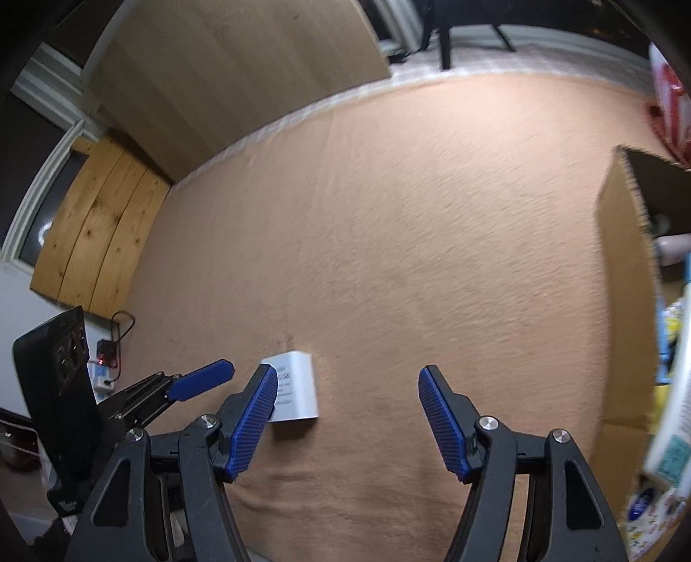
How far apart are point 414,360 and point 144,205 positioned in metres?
0.644

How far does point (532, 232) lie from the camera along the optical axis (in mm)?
141

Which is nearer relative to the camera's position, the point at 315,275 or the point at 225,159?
the point at 315,275

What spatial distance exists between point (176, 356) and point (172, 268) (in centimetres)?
14.5

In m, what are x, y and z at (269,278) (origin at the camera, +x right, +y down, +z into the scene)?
(-0.067, -0.018, 0.226)

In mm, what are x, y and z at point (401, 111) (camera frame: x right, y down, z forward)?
(59, -202, 233)

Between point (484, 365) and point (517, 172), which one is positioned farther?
point (517, 172)

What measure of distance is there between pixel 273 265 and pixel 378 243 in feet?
0.318

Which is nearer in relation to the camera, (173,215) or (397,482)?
(397,482)

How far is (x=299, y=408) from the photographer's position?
155 mm

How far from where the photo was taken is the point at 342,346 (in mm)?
176

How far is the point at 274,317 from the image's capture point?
8.24 inches

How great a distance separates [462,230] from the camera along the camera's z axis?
6.48 inches

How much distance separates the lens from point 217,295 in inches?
10.04

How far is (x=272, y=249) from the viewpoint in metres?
0.238

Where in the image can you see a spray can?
[674, 389]

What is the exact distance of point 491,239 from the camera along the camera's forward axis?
0.154 m

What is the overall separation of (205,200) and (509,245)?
0.403 m
